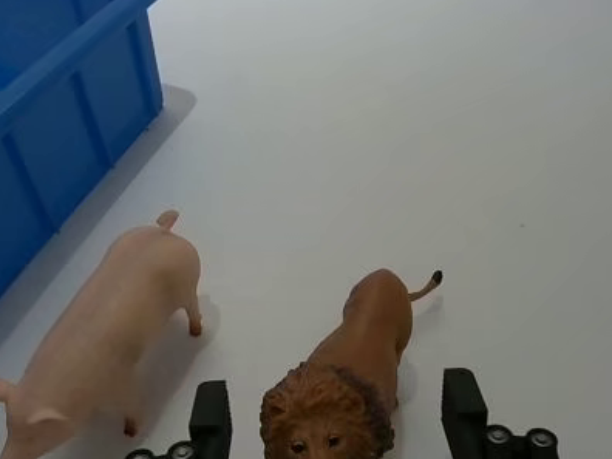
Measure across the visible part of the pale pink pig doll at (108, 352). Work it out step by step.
Actual span ≈ 8.6 cm
Endpoints: (0, 457), (199, 266)
Span in pixels = √((199 - 0)² + (457 - 266)²) = 276 px
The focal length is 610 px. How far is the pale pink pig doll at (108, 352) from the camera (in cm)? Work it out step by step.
Distance from the camera = focal length · actual span / span in pixels = 610 · 8.6 / 276 = 19.0 cm
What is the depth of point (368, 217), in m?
0.283
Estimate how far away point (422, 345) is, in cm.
23.7
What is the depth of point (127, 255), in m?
0.210
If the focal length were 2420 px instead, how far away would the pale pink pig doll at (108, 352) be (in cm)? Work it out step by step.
Distance from the camera = focal length · actual span / span in pixels = 2420 · 8.6 / 276 = 75.4 cm
